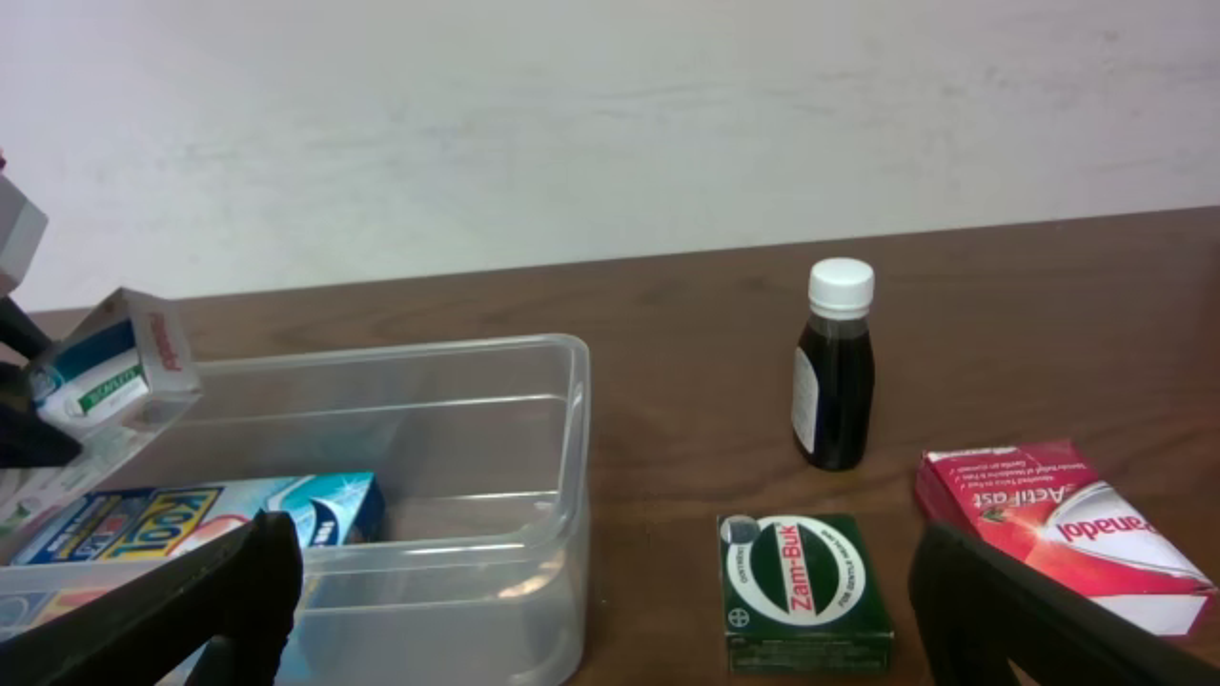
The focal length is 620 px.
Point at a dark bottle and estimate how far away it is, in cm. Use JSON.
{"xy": [832, 378], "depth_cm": 31.1}
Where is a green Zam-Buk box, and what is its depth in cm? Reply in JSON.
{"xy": [807, 620], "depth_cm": 23.8}
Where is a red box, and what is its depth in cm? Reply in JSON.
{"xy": [1022, 494], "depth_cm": 26.7}
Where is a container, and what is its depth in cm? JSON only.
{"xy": [443, 606], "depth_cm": 20.4}
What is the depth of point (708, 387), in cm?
41.9
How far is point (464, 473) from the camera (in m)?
0.341
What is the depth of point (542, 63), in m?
0.515
